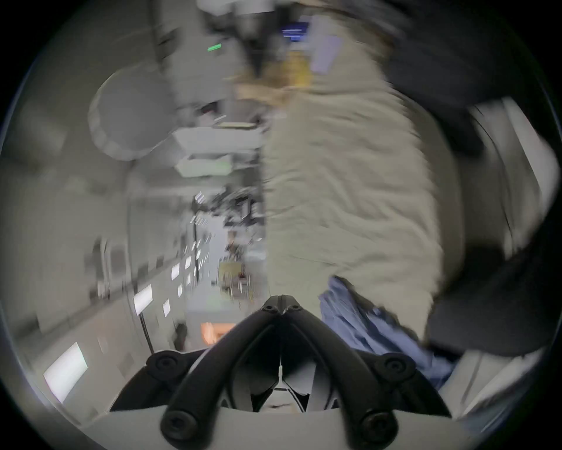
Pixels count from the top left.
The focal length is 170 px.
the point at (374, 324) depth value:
25.8 cm
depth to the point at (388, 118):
22.3 cm
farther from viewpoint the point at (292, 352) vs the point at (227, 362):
the point at (292, 352)
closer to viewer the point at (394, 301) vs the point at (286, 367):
the point at (286, 367)
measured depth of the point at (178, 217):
685.9 cm
